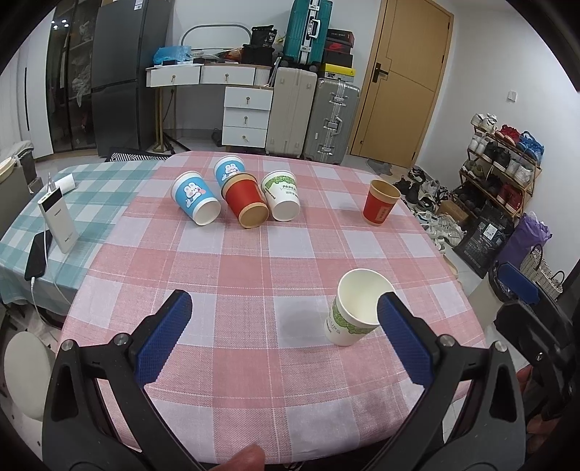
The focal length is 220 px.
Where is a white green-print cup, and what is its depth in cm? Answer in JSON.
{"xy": [283, 201], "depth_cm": 39.8}
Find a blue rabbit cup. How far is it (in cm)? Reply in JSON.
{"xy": [195, 203], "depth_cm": 35.4}
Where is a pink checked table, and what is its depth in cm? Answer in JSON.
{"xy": [253, 267], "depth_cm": 33.5}
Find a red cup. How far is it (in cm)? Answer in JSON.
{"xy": [246, 204], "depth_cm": 37.2}
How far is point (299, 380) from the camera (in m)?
0.213
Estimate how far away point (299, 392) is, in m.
0.201
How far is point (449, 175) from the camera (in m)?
2.017
